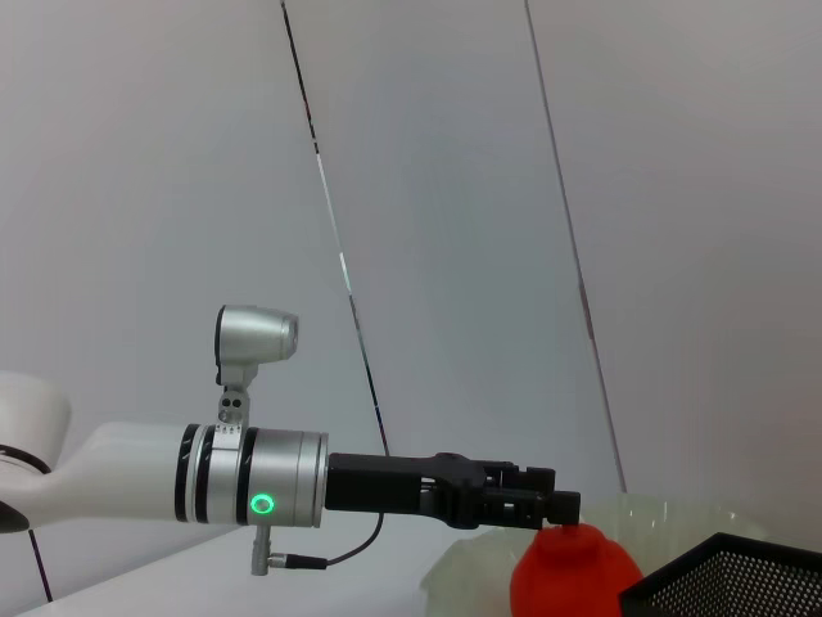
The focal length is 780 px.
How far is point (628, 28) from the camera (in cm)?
52.7
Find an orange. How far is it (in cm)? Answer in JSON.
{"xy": [572, 573], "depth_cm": 47.6}
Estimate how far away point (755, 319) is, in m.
0.500
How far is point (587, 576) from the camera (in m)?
0.472
